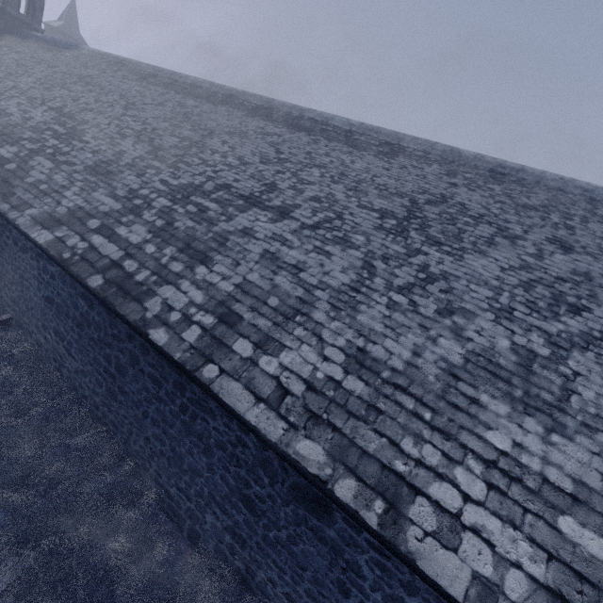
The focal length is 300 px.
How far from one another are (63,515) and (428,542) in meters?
5.02

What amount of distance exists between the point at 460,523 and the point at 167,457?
453cm

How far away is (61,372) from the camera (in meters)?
6.74

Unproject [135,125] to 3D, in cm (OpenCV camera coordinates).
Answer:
(-576, -609, 1045)

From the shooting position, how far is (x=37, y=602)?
3615 mm

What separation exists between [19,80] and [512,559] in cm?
2164

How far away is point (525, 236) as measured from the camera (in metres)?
6.38

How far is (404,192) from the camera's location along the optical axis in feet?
24.8

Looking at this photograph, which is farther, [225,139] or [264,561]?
[225,139]

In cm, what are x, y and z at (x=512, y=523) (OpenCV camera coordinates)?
(237, 250, 340)

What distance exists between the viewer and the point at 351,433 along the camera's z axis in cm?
402

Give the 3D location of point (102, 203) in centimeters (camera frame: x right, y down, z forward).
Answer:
(-490, -240, 741)

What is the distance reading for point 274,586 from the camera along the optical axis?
4316 millimetres

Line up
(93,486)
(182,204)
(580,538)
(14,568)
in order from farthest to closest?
(182,204) > (93,486) > (14,568) > (580,538)

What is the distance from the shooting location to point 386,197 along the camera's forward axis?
24.3ft

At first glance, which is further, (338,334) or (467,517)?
(338,334)

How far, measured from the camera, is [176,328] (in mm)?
5105

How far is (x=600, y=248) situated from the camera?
6094 millimetres

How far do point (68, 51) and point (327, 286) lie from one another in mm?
21467

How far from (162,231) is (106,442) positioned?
451 cm

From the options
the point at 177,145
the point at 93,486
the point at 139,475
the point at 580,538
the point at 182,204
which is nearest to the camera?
the point at 580,538

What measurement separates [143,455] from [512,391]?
623cm

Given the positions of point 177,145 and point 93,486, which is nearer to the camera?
point 93,486
